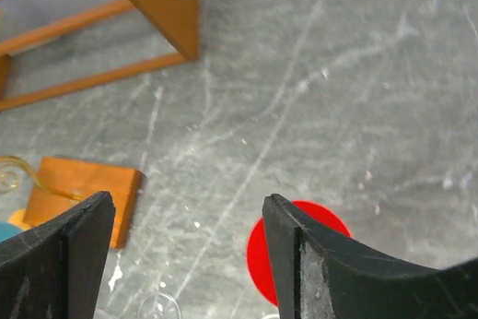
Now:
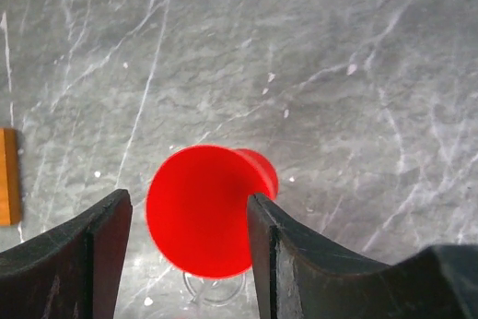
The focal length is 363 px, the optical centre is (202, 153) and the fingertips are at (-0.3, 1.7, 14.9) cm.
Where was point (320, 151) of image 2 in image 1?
[406, 250]
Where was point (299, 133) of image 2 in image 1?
[387, 229]
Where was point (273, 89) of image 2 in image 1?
[368, 186]
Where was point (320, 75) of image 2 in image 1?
[416, 183]
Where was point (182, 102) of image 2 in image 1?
[284, 181]
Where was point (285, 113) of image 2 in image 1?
[377, 209]
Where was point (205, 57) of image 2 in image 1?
[312, 148]
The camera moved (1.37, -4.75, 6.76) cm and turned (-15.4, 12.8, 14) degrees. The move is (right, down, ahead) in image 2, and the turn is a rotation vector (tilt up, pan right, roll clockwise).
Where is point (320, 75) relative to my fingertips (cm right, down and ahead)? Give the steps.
Same point in image 1: (416, 183)
Lens distortion: small
Corrected for the turn = (416, 183) rotated by (15.4, -12.8, -14) degrees = (312, 47)
Disparity in y = 47 − 75 = -28 px
Pixels from centre = 47 − 153 = -106 px
Depth = (focal length × move down − pixels from centre × move ahead) / disparity = (363 × (-4.75) − (-106) × 6.76) / (-28) = (-1724.25 − (-716.56)) / (-28) = -1007.69 / (-28) = 36.0 cm
Right of the camera = (x − centre x) × depth / focal length = (320 − 202) × 36.0 / 363 = 11.7 cm
Down from the camera = (y − centre y) × depth / focal length = (75 − 153) × 36.0 / 363 = -7.7 cm
From the fingertips = (right, down, depth) − fingertips = (11.7, -7.7, 36.0) − (-0.3, 1.7, 14.9) = (12.0, -9.4, 21.1) cm
Between the fingers? no
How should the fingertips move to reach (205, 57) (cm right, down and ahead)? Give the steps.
Same point in image 1: (312, 148)
Lens distortion: small
Corrected for the turn = (312, 148) rotated by (15.4, -12.8, -14) degrees = (215, 33)
Disparity in y = 33 − 57 = -24 px
Pixels from centre = 33 − 153 = -120 px
Depth = (focal length × move down − pixels from centre × move ahead) / disparity = (363 × (-4.75) − (-120) × 6.76) / (-24) = (-1724.25 − (-811.2)) / (-24) = -913.05 / (-24) = 38.0 cm
Right of the camera = (x − centre x) × depth / focal length = (205 − 202) × 38.0 / 363 = 0.3 cm
Down from the camera = (y − centre y) × depth / focal length = (57 − 153) × 38.0 / 363 = -10.0 cm
From the fingertips = (right, down, depth) − fingertips = (0.3, -10.0, 38.0) − (-0.3, 1.7, 14.9) = (0.6, -11.7, 23.1) cm
Between the fingers? no
